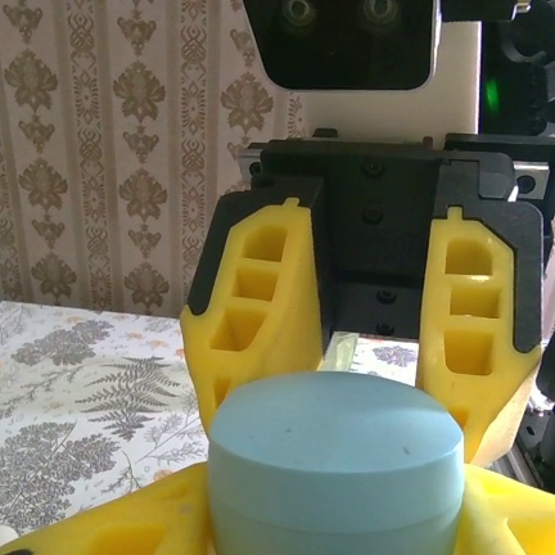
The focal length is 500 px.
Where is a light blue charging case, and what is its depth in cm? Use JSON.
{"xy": [338, 472], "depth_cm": 6.2}
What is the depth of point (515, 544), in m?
0.062
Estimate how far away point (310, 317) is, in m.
0.133
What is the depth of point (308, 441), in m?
0.069
